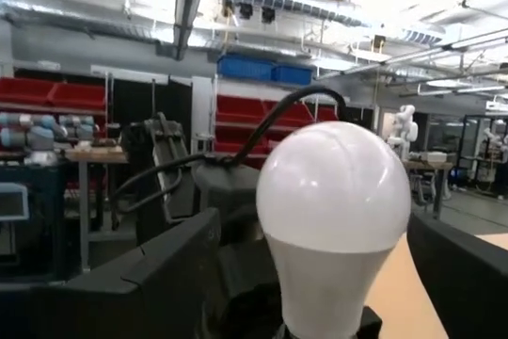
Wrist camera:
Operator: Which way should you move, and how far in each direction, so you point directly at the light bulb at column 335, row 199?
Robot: right by 0.5 cm / up by 1.1 cm
